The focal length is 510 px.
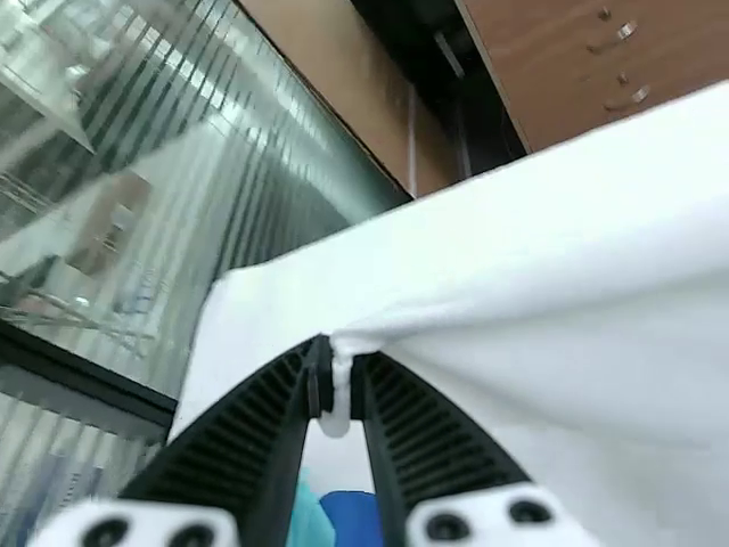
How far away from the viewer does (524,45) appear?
1.405m

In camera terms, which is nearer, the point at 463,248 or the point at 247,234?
the point at 463,248

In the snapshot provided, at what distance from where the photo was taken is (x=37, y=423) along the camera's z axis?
0.462 meters

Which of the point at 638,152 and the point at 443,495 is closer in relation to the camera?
the point at 443,495

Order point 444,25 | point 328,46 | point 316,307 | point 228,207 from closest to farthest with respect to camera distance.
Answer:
point 316,307 < point 228,207 < point 328,46 < point 444,25

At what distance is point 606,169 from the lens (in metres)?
0.468

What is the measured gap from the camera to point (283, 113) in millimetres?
1095

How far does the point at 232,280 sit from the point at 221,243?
15.1 cm

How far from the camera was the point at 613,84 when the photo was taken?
4.539 ft

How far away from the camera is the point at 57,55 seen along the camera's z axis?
2.193ft

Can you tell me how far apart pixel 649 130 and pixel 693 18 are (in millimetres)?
976

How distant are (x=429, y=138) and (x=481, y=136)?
0.248 meters

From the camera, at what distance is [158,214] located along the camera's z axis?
2.360 ft

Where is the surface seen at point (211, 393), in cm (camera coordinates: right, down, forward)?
(-17.5, 13.7, 59.0)

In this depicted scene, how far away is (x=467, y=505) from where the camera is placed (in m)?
0.076

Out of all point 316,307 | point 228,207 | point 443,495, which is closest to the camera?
point 443,495

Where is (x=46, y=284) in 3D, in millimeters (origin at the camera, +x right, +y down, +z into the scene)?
(-344, 11, 559)

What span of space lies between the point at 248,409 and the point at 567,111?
5.297ft

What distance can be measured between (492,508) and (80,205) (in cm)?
66.9

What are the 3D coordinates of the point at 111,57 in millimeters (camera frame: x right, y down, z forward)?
(-365, -312, 745)

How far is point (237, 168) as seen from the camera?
2.954ft

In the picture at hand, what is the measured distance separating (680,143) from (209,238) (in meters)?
0.611

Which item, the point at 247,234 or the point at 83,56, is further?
the point at 247,234
